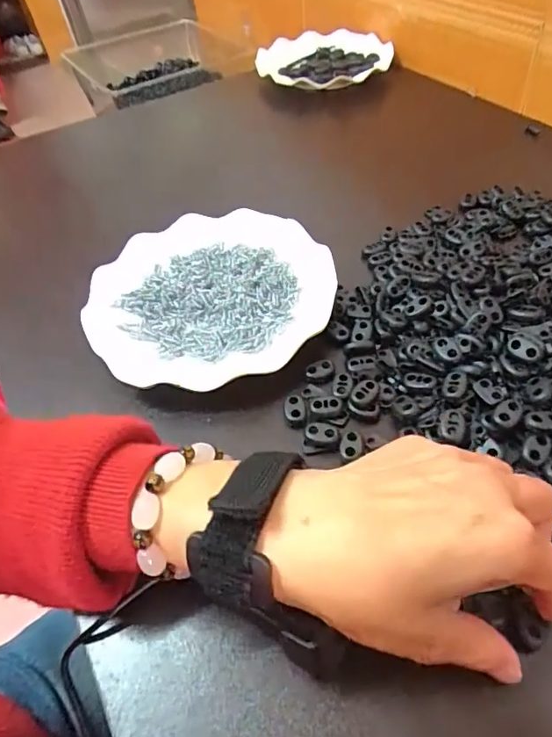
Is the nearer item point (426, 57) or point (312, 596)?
point (312, 596)

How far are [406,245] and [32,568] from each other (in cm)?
33.3

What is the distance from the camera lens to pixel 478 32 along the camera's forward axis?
759mm

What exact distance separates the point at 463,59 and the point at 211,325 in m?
0.741

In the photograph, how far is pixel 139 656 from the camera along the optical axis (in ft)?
0.832

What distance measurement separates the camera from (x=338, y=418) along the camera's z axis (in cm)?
31.7

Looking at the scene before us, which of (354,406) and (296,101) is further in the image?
(296,101)

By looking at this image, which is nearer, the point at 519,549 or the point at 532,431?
the point at 519,549

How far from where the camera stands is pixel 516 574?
181 mm

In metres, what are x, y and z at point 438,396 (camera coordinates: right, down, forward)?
(0.098, 0.017, 0.305)

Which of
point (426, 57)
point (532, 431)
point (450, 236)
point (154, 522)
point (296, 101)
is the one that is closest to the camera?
point (154, 522)

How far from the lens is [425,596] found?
7.14 inches

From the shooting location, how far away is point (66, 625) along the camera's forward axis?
478mm

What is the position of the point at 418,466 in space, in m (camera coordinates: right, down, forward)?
(0.058, 0.039, 0.206)

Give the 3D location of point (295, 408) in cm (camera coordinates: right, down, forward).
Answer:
(1.3, 2.5, 32.5)

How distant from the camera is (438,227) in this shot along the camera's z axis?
42.2 cm

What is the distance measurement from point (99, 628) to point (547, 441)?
9.97 inches

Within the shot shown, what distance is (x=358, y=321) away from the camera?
359 mm

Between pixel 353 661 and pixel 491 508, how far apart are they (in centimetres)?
10.7

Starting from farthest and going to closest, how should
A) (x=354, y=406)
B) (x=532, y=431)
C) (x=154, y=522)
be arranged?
1. (x=354, y=406)
2. (x=532, y=431)
3. (x=154, y=522)

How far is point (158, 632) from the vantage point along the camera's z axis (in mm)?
260

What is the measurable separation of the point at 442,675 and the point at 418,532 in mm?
98

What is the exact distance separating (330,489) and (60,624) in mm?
398
